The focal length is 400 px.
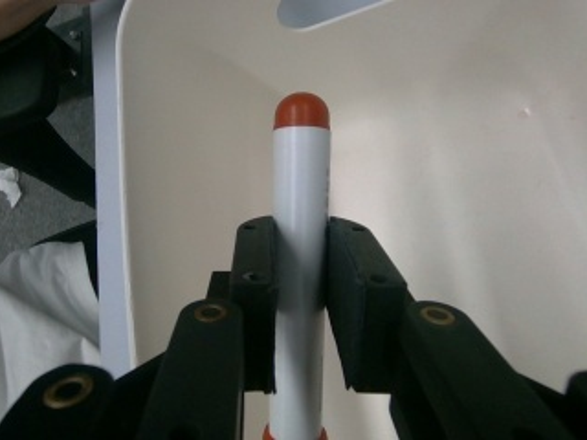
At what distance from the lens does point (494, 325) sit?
20.8cm

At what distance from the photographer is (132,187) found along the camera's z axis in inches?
4.47

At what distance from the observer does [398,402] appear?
0.237 feet

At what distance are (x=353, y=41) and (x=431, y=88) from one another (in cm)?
6.6

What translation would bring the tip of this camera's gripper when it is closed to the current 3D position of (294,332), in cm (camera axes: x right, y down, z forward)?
(0.1, 2.0, -1.9)

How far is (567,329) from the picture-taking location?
201 millimetres

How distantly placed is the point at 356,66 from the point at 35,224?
4.071 feet

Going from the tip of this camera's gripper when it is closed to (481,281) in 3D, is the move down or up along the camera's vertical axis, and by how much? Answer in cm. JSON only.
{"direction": "down", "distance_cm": 2.5}

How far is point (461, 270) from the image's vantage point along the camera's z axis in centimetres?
21.5

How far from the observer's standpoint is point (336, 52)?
194mm

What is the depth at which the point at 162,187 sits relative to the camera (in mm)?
128

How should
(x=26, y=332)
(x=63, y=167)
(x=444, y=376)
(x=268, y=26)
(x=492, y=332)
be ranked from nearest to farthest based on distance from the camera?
(x=444, y=376)
(x=268, y=26)
(x=492, y=332)
(x=26, y=332)
(x=63, y=167)

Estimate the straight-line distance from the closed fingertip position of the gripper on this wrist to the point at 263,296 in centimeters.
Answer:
4.2

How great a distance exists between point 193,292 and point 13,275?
346 millimetres

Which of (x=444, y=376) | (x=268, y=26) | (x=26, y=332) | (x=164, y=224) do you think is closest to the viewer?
(x=444, y=376)

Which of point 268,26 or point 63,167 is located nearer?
point 268,26

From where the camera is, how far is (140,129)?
4.85 inches

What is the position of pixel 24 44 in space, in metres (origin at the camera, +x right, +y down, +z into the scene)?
(-0.218, -0.142, 0.304)

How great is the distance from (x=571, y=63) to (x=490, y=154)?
0.053 metres

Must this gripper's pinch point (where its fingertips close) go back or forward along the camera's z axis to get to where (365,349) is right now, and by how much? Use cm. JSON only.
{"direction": "back", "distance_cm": 3.8}

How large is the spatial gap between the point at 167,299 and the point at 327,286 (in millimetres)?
50

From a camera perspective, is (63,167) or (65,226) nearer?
(63,167)

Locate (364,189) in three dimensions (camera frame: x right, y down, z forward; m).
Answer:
(0.041, -0.018, 0.240)

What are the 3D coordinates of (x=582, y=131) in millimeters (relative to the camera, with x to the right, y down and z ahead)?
(145, -45, 212)

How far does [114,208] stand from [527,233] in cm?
26.4

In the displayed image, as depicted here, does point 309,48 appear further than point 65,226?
No

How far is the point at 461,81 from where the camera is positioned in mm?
227
